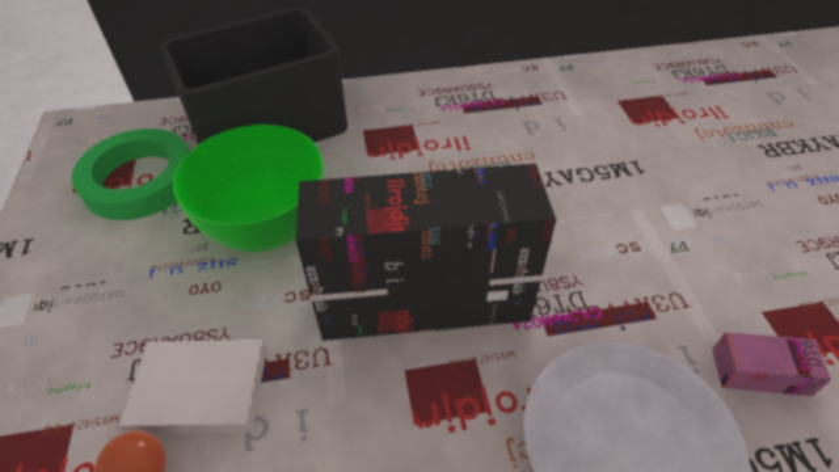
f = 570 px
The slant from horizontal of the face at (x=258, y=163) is 66 degrees.
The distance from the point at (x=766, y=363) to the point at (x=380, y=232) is 30 centimeters.
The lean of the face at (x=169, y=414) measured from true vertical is 90 degrees.
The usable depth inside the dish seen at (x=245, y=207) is 5 centimeters.
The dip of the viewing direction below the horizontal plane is 49 degrees.
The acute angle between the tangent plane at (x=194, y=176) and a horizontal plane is 78 degrees.
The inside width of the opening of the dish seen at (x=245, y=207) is 13 centimeters.
